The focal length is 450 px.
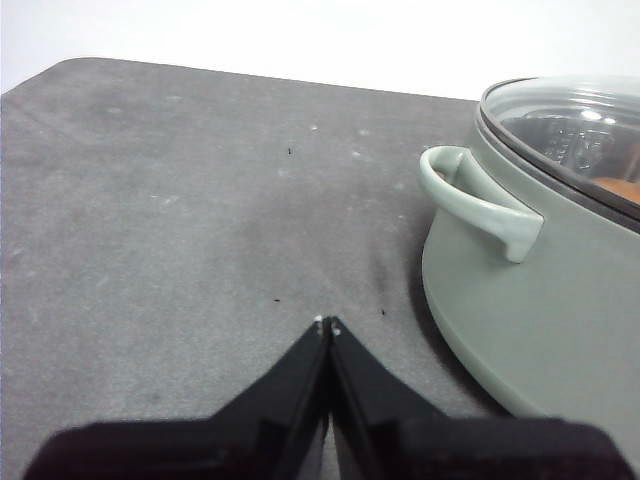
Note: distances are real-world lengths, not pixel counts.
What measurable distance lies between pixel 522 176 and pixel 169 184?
0.319m

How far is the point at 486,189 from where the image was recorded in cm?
21.9

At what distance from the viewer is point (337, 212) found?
41.4 centimetres

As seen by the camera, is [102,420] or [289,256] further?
[289,256]

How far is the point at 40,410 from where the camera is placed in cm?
22.7

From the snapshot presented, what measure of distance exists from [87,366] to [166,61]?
1.958 feet

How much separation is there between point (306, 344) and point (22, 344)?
226 millimetres

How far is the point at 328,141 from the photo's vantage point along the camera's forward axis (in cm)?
54.5

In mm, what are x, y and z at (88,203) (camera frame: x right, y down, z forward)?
(-198, -31, 378)

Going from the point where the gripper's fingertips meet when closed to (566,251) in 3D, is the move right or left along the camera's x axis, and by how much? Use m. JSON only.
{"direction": "right", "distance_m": 0.098}

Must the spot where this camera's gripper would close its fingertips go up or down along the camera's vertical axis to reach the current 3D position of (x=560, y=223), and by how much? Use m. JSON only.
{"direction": "up", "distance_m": 0.034}

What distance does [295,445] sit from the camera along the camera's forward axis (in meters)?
0.079

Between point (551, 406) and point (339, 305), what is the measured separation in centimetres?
14.4

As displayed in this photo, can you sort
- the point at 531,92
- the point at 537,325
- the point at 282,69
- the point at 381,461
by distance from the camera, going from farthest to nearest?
the point at 282,69
the point at 531,92
the point at 537,325
the point at 381,461

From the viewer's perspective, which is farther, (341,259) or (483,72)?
(483,72)

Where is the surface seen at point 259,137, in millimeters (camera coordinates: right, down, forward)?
(-80, -121, 531)

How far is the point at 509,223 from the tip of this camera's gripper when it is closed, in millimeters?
104

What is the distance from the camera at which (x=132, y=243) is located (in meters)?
0.342

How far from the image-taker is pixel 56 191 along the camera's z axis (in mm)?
388

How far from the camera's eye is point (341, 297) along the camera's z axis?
1.054 feet

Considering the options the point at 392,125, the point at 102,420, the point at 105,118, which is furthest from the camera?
the point at 392,125

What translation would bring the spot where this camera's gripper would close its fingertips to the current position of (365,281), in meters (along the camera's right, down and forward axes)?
(0.028, 0.004, 0.205)

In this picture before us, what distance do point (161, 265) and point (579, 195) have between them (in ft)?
0.867

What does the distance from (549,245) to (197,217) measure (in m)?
0.278

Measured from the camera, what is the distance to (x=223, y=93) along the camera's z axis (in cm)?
64.4

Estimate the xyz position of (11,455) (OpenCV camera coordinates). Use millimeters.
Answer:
(-145, 99, 207)

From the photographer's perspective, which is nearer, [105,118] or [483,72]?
[105,118]
